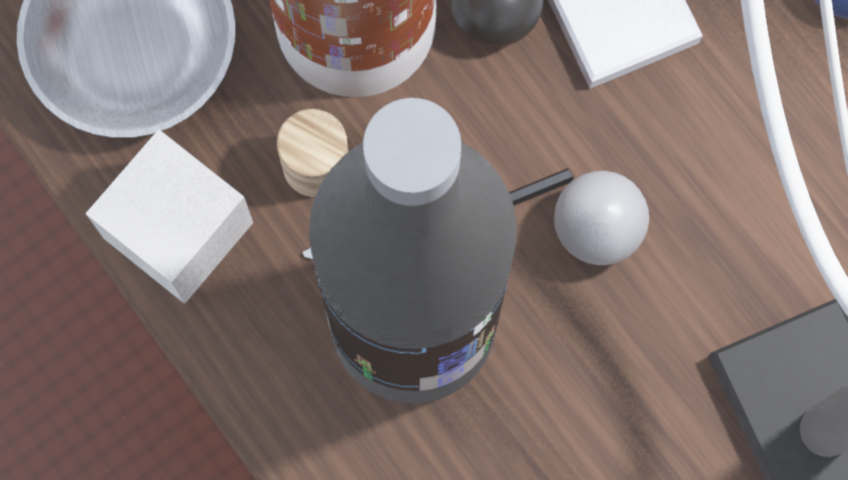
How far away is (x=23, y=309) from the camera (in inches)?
62.04

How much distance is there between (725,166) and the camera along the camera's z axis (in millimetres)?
897

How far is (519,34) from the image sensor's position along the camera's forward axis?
2.897 feet

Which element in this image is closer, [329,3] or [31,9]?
[329,3]

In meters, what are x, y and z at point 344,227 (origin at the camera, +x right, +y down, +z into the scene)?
(-0.028, -0.004, 0.667)

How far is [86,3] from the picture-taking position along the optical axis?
908 mm

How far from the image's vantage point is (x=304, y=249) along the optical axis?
2.911ft

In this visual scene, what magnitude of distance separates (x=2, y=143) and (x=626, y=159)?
2.759 ft

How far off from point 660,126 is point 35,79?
11.49 inches

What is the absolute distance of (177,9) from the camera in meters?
0.908

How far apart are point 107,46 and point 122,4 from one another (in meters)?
0.022

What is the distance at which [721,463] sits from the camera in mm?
866

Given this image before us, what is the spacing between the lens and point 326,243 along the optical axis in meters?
0.683

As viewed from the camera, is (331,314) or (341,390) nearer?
(331,314)

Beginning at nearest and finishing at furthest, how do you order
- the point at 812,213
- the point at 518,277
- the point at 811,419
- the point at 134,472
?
the point at 812,213 → the point at 811,419 → the point at 518,277 → the point at 134,472

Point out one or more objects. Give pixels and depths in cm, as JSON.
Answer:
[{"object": "cylinder", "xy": [310, 148], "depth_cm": 85.7}, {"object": "block", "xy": [171, 216], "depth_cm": 84.0}]

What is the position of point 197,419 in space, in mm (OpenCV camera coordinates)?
(-184, 146, 1556)

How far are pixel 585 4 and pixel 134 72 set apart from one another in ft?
0.704
